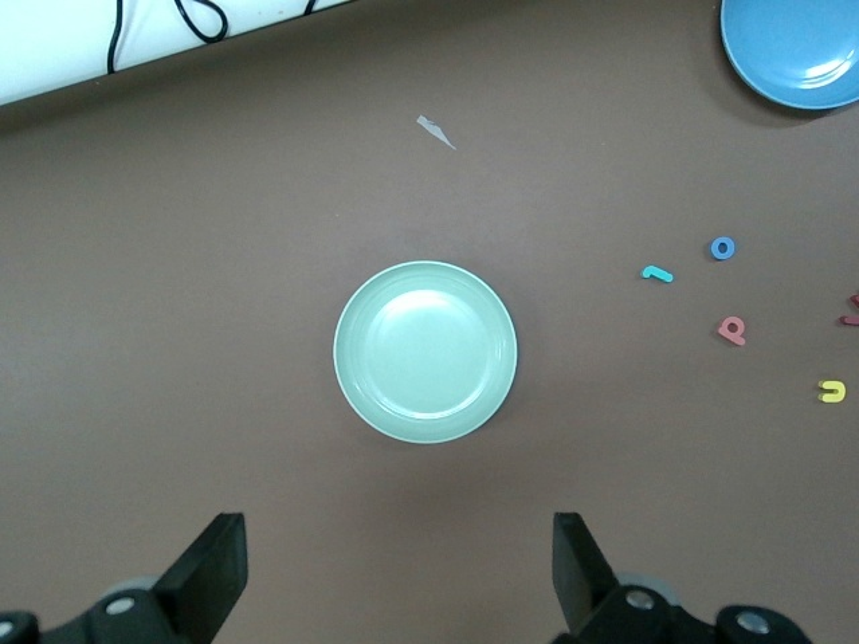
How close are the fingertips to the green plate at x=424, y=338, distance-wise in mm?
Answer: Roughly 415 millimeters
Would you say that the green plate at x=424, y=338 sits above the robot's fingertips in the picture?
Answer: Yes
